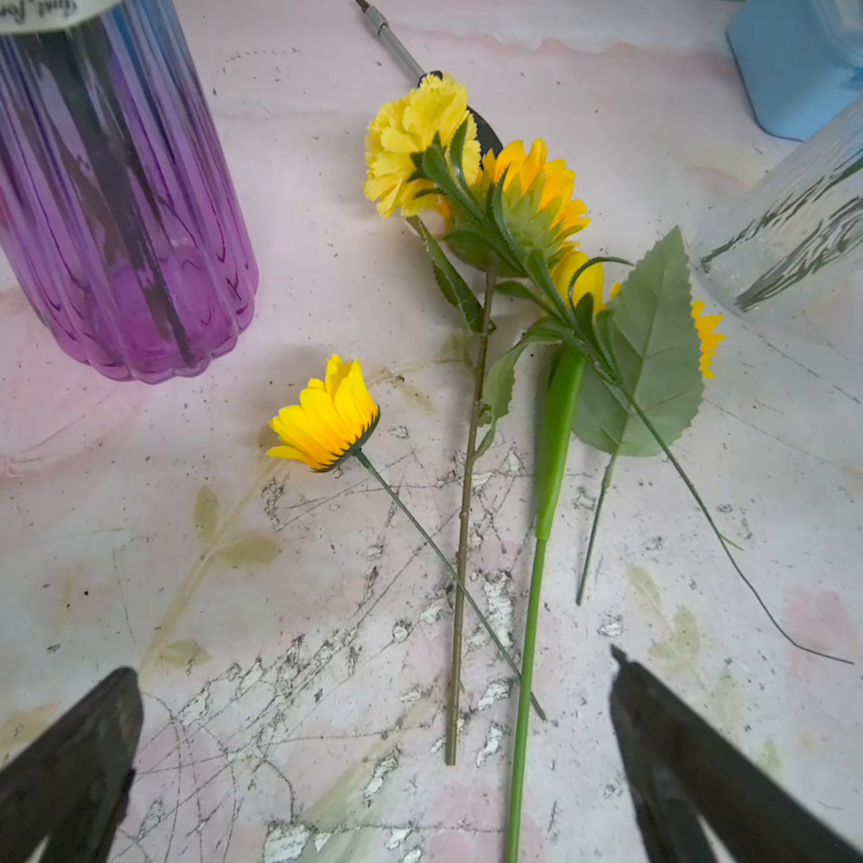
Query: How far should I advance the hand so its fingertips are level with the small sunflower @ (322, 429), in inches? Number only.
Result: 4.9
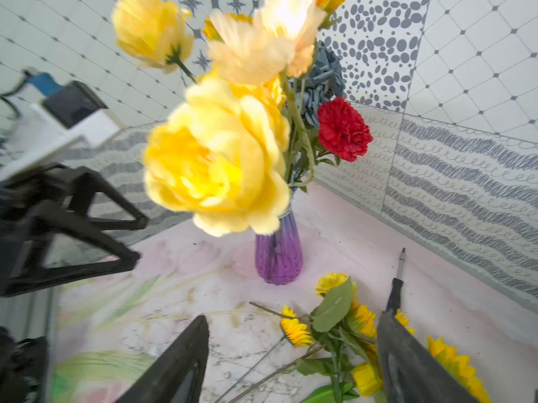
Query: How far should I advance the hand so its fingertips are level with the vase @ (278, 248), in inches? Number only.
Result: 10.9
